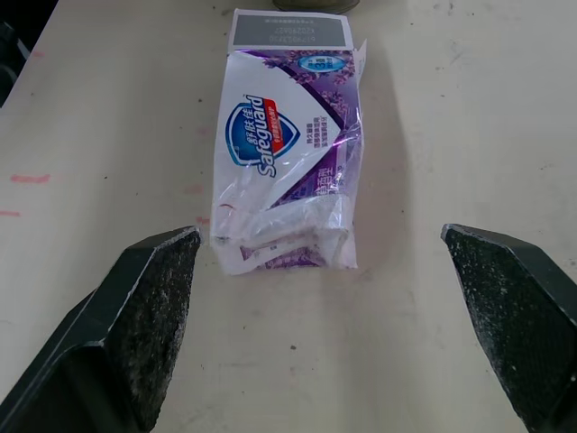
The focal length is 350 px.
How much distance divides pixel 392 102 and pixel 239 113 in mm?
90

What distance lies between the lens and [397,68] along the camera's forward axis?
201 millimetres

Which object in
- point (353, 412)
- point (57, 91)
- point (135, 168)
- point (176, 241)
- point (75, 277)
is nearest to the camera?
point (176, 241)

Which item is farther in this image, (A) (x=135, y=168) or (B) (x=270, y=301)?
(A) (x=135, y=168)

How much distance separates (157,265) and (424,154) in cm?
14.3

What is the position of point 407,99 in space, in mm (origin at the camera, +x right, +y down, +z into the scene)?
(63, -63, 190)

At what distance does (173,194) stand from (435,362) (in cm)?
13.5

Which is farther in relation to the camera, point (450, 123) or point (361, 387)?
point (450, 123)

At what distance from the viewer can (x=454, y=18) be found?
22.0 centimetres

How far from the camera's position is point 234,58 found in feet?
0.532

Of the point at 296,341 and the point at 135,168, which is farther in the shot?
the point at 135,168

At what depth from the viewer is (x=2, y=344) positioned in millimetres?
143

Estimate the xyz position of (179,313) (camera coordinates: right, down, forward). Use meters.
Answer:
(-0.027, 0.023, 0.085)

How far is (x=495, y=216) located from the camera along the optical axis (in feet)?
0.516

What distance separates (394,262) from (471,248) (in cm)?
6.3

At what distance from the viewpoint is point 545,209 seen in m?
0.158

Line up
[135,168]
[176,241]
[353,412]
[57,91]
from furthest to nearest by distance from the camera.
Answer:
1. [57,91]
2. [135,168]
3. [353,412]
4. [176,241]

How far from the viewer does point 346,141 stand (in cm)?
13.9

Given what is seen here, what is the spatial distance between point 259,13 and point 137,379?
0.585 feet

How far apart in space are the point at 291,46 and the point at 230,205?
0.283 ft

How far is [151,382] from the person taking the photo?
2.69 inches

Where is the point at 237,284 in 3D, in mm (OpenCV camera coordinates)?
(-22, 29, 149)

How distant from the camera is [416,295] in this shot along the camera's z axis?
0.143 metres
